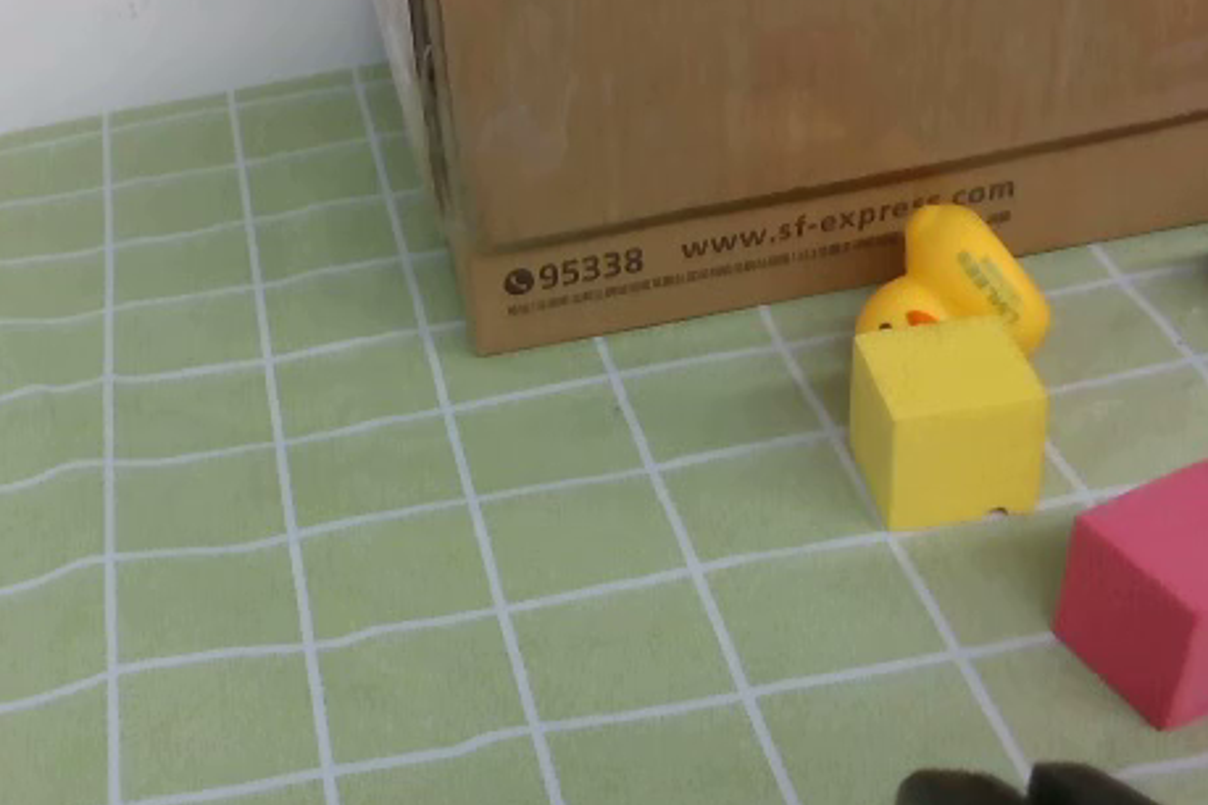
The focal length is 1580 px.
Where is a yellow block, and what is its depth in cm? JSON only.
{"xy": [946, 398], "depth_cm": 39.3}
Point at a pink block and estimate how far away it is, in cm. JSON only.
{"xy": [1148, 574], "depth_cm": 34.3}
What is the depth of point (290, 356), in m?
0.516
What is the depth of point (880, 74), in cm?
43.8
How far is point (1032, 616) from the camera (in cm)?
38.5
